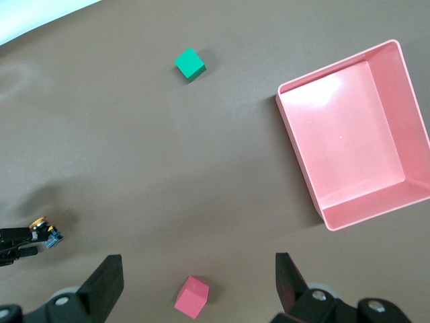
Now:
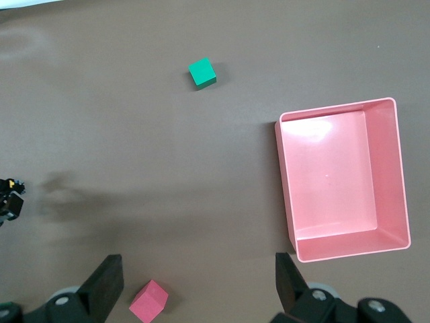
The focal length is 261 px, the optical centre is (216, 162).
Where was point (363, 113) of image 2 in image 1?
[367, 63]
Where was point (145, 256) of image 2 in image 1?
[178, 255]
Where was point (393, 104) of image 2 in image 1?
[397, 46]
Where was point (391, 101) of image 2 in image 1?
[394, 43]
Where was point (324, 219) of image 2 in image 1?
[348, 182]
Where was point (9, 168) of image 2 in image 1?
[33, 201]
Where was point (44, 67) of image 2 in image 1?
[38, 98]
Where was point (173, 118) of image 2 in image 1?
[172, 116]
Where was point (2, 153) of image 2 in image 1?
[23, 188]
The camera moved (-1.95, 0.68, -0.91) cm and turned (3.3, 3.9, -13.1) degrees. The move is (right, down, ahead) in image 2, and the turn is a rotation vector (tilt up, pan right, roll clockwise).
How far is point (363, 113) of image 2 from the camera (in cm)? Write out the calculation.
Match in image 1: (367, 63)
Lens distortion: small
Corrected for the turn = (367, 63) rotated by (-3.3, -3.9, 13.1) degrees = (358, 116)
Parallax in x = 358 − 363 = -5 px, too small to triangulate
Estimated depth ≈ 62.8 cm
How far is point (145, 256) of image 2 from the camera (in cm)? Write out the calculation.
Match in image 1: (178, 255)
Lens distortion: small
Corrected for the turn = (178, 255) rotated by (-3.3, -3.9, 13.1) degrees = (136, 260)
Parallax in x = 136 − 145 = -9 px, too small to triangulate
Estimated depth ≈ 66.1 cm
